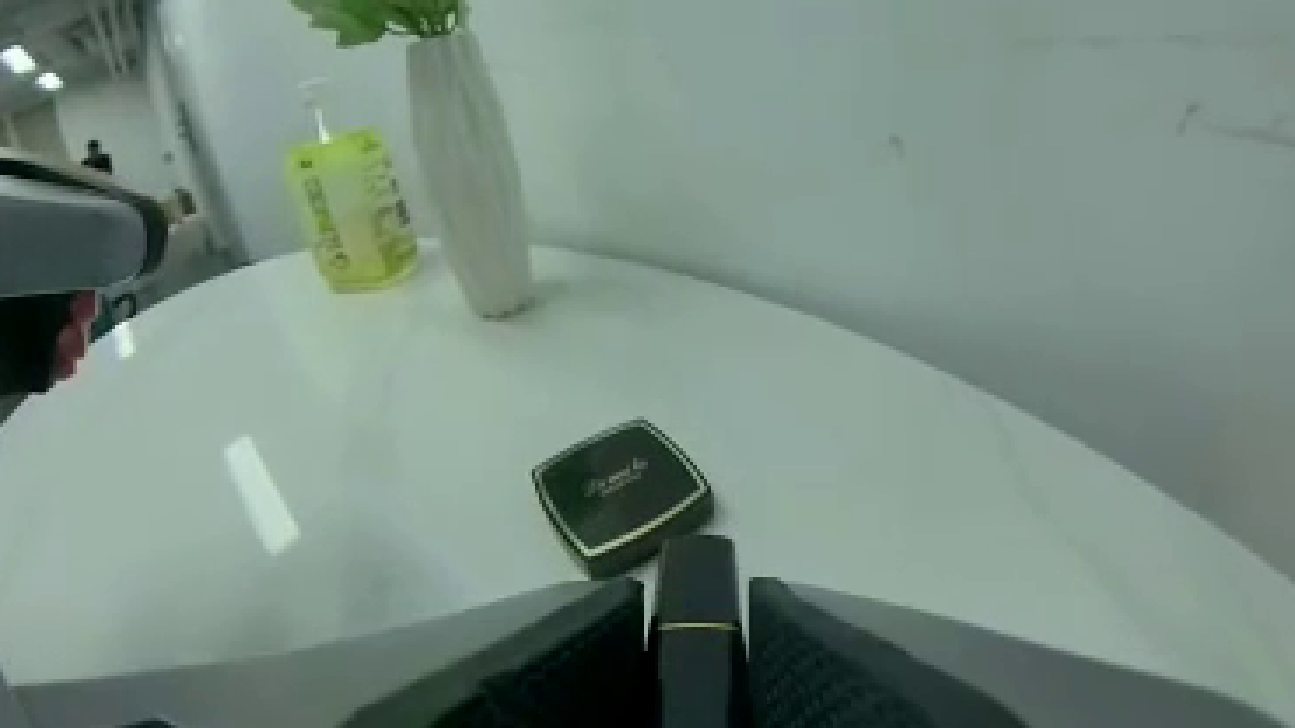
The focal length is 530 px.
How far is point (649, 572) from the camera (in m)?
0.208
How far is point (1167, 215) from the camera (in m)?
0.225
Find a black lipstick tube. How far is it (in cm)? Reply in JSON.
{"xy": [691, 687], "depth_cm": 9.6}
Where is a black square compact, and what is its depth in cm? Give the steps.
Pixel: (624, 491)
Endpoints: (557, 535), (689, 456)
Span in pixels = sqrt((689 - 557)^2 + (535 - 456)^2) = 154 px
True span ≈ 6.7 cm
Distance from the camera = focal length * true span / span in pixels = 530 * 6.7 / 154 = 23.1 cm
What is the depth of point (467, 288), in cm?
39.5
